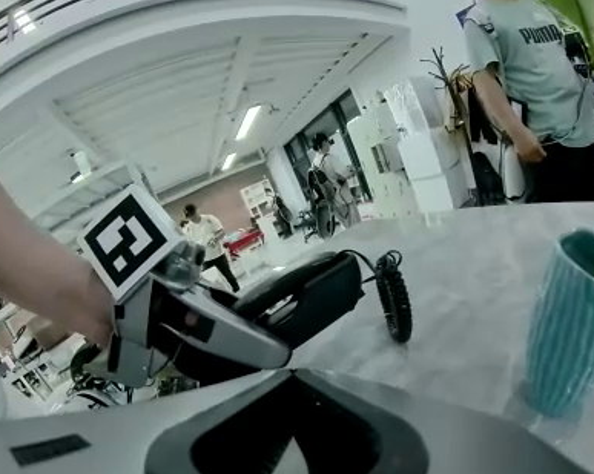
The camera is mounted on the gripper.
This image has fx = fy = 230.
Between pixel (163, 154) and pixel (191, 57), the more distant from the lens is pixel (163, 154).
Between pixel (441, 152) and pixel (384, 89), the nearer to the camera turns out to be pixel (441, 152).
Pixel (298, 353) is at a depth of 0.28 m.
A straight line from pixel (441, 152) to pixel (191, 57) would be 2.79 m long.
Checking pixel (401, 341) against pixel (227, 183), the one with less depth is pixel (401, 341).
